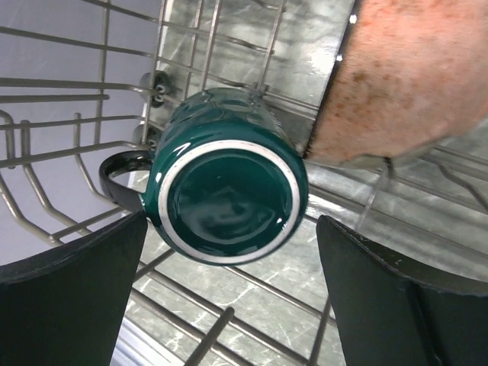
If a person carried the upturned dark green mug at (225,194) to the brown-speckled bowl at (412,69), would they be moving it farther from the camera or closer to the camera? closer
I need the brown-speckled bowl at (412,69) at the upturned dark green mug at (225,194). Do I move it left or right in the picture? left
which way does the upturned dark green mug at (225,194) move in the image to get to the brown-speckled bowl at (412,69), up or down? up
